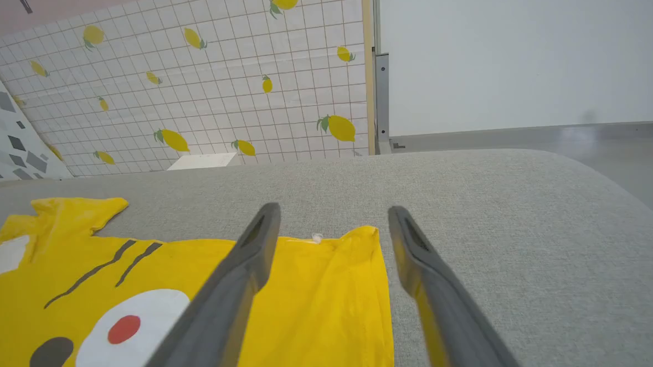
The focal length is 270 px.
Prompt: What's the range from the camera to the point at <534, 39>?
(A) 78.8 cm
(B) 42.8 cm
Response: A

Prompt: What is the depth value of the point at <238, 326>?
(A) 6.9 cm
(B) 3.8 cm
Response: A

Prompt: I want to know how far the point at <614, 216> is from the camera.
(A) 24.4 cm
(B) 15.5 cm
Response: A

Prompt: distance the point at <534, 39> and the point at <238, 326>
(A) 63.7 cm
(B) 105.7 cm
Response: B

